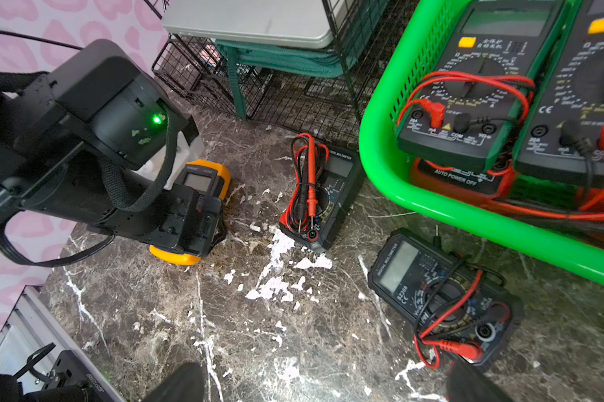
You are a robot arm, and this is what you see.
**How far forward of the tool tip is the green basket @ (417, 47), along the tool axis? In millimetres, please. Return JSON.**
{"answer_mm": 217}

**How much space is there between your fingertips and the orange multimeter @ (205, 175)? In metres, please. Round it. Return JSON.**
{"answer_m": 0.35}

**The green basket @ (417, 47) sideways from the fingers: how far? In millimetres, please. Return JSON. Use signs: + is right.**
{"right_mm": 82}

